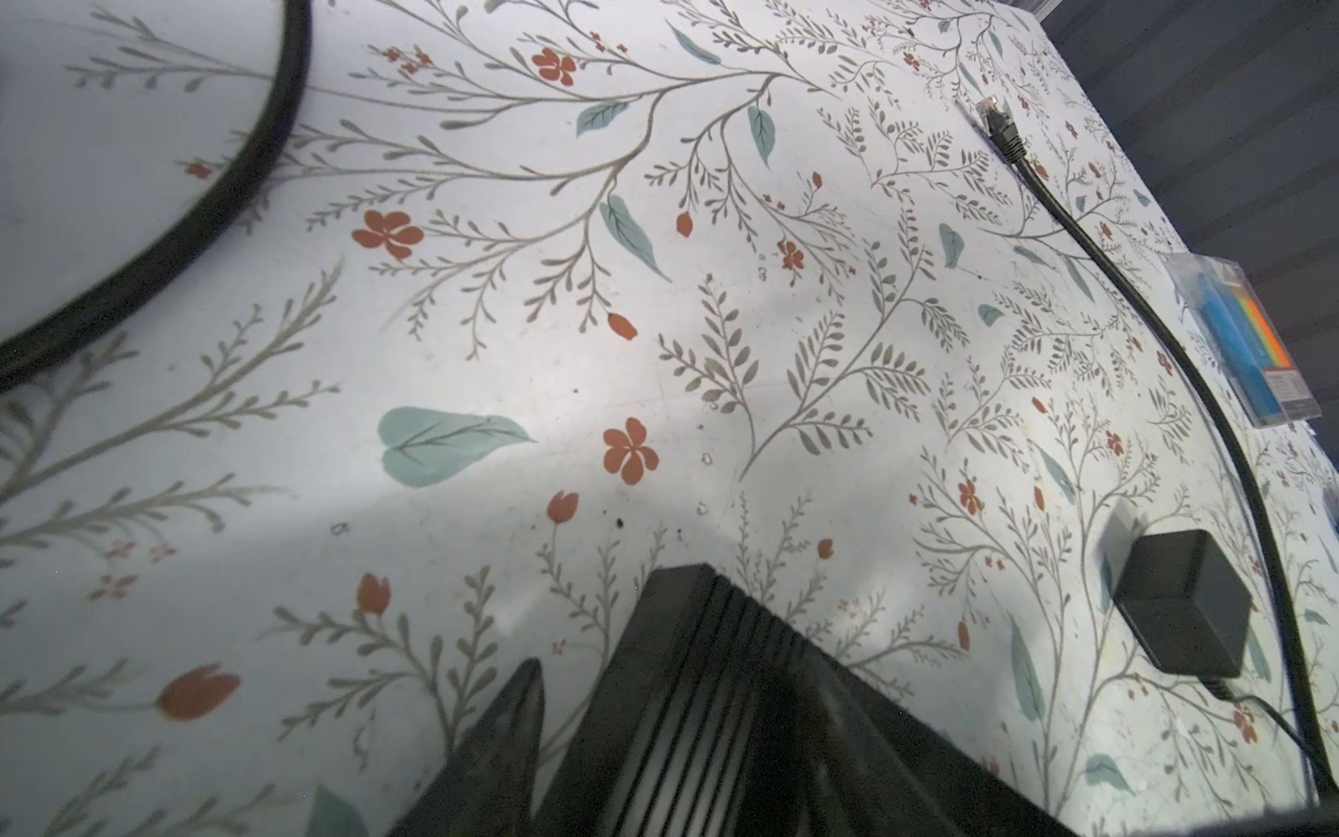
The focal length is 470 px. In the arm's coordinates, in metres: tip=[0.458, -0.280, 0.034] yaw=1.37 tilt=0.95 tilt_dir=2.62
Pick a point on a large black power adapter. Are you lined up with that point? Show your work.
Large black power adapter: pixel (1183, 597)
Spot straight below the gripper: (666, 690)
Offset right in the image ≈ 0.223 m
Offset up in the image ≈ 0.023 m
Image right, in the arm's axes = (cos(yaw), sin(yaw)) = (cos(1.37), sin(1.37)) = (0.199, 0.980)
Image up, in the arm's axes = (-sin(yaw), cos(yaw)) = (-0.980, 0.199)
Move = offset right · image right + offset up · image up = 0.223 · (0.199, 0.980) + 0.023 · (-0.980, 0.199) = (0.022, 0.223) m
Goal = tip + move = (0.458, -0.280) + (0.022, 0.223) = (0.480, -0.057) m
Distance to move = √(0.022² + 0.223²) = 0.224 m
Lined up (within 0.02 m)? 0.224 ≥ 0.02, so no
